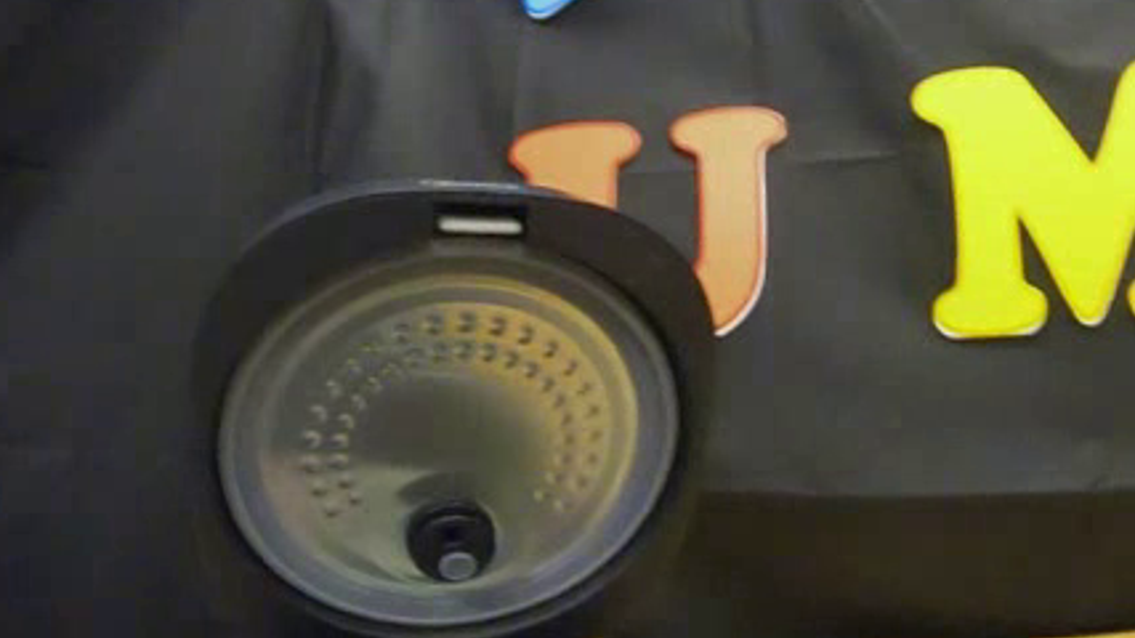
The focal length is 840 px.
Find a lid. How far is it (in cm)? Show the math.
Location: (453, 330)
Opposite edges: (211, 437), (702, 409)
Span in the image = sqrt((702 - 211)^2 + (437 - 409)^2) = 492 px
Real span ≈ 20.1 cm
Distance from the camera = focal length * real span / span in the image = 840 * 20.1 / 492 = 34.3 cm
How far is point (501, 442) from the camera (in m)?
0.35
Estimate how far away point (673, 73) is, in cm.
86.6
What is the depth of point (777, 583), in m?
0.76
